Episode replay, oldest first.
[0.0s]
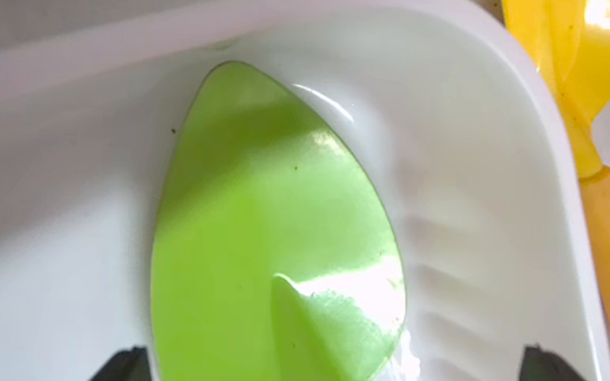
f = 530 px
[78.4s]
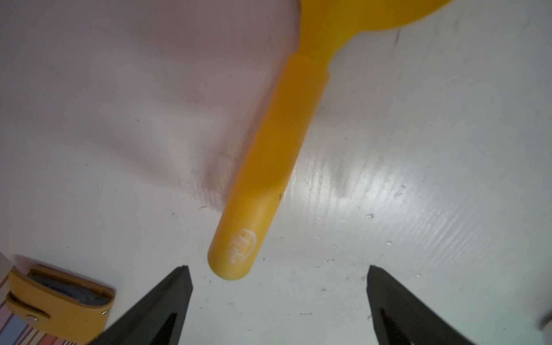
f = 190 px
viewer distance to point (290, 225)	0.126 meters.
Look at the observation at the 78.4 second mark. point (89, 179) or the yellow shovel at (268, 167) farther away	Point (89, 179).
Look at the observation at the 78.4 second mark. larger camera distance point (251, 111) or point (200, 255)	Point (200, 255).
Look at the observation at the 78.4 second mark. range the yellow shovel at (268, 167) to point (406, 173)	0.075 meters.
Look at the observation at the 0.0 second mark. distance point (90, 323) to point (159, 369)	0.021 meters.
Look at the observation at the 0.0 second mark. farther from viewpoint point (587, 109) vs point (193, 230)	Point (587, 109).
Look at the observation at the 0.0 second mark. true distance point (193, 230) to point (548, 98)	0.091 meters.
